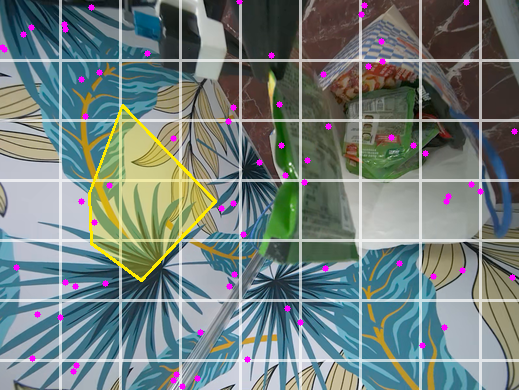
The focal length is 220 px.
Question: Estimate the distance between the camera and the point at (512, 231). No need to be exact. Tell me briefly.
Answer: I'd say 17 in.

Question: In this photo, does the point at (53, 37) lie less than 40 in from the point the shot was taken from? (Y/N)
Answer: Y

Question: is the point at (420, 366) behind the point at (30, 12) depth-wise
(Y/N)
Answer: N

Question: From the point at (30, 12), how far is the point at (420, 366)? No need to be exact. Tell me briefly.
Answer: About 40 in, straight-line.

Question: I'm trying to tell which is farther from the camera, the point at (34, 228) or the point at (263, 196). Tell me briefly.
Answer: That would be the point at (263, 196).

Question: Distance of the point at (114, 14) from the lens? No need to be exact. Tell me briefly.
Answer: It's 23 in away.

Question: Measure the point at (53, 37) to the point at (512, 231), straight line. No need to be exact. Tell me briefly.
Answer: 42 in or so.

